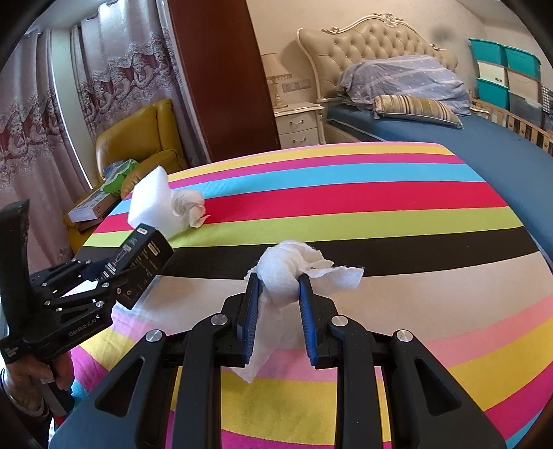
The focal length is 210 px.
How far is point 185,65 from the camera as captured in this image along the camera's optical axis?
20.23 inches

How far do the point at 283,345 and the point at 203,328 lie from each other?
8.5 cm

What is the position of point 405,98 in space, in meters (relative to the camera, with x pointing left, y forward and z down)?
(-0.733, 0.897, -0.741)

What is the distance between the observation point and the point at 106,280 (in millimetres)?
122

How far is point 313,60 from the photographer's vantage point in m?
1.387

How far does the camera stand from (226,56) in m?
0.524

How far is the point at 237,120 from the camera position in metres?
0.671

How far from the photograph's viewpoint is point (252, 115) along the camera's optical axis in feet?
2.202

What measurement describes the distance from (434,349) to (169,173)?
56.64 inches

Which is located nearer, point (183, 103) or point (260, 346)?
point (260, 346)

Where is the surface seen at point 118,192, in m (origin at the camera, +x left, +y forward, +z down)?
(0.967, 1.009, -0.211)

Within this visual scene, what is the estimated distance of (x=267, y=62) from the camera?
1.310 meters

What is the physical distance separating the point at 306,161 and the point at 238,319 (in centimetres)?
32.7

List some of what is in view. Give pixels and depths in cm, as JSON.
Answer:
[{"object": "yellow armchair", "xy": [138, 138], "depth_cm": 124.2}, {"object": "carton", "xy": [145, 256], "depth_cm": 17.4}, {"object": "bed", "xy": [449, 138], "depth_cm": 67.4}, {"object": "crumpled white tissue", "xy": [283, 269], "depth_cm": 11.6}]

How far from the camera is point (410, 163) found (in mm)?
292

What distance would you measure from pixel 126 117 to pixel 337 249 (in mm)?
2062

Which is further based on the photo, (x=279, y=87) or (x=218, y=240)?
(x=279, y=87)

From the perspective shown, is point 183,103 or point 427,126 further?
point 183,103
